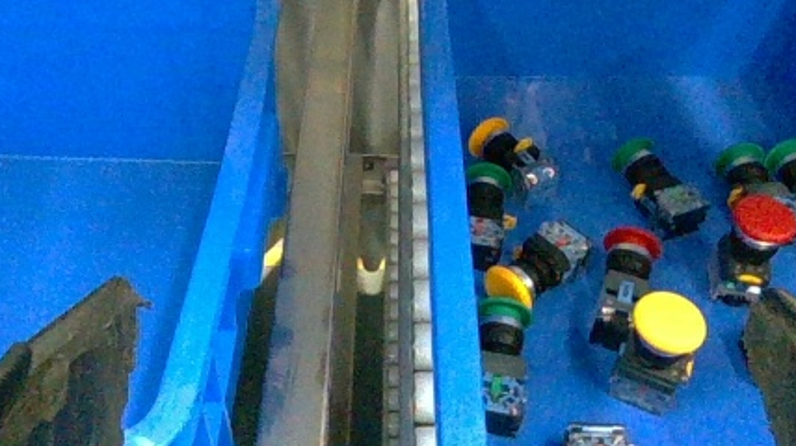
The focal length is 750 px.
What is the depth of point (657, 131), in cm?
66.4
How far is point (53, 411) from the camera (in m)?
0.08
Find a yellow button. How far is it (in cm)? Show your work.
Location: (670, 326)
Endpoints: (635, 324), (705, 324)
Size in pixels = 705 − 635 = 70 px
True size ≈ 4.1 cm
Distance = focal length × true size ÷ size in pixels = 750 × 4.1 ÷ 70 = 43.9 cm
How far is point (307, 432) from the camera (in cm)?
39.6
